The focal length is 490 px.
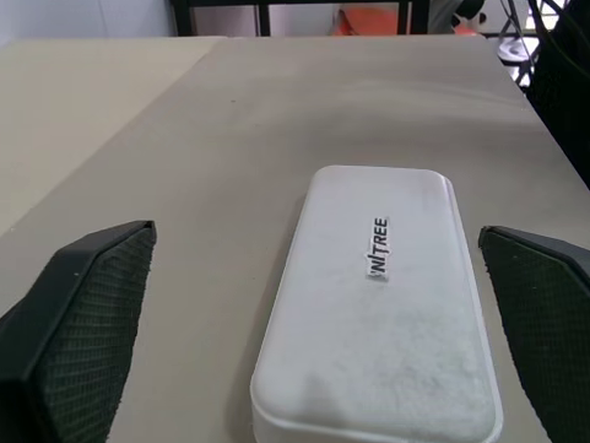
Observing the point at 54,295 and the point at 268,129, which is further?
the point at 268,129

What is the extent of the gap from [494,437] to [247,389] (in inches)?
3.58

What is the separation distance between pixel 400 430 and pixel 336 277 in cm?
7.5

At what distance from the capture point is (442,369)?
0.550 feet

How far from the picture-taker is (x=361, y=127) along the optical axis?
42.6cm

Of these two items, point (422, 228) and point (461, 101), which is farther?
point (461, 101)

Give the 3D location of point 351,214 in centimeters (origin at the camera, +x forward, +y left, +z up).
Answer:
(25.8, -3.0, 0.4)

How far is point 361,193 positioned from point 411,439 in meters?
0.152

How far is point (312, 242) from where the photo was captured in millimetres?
231

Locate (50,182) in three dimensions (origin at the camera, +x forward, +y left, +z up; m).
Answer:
(0.361, 0.185, 0.030)

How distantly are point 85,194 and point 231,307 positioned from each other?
0.172 m

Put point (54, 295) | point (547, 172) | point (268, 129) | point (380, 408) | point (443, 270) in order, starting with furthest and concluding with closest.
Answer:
1. point (268, 129)
2. point (547, 172)
3. point (443, 270)
4. point (380, 408)
5. point (54, 295)

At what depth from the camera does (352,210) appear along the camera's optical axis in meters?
0.262

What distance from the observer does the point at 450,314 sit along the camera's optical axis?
192 mm

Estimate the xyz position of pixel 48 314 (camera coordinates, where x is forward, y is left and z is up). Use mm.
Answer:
(63, 32, -12)

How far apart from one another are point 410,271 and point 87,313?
0.169 meters

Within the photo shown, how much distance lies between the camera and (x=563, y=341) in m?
0.075

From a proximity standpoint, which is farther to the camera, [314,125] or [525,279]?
[314,125]

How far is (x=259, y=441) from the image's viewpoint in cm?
16.6

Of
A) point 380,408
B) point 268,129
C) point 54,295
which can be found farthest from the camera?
point 268,129

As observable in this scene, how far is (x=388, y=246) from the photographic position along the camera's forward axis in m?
0.235

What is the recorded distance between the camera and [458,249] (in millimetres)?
229

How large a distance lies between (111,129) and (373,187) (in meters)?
0.279
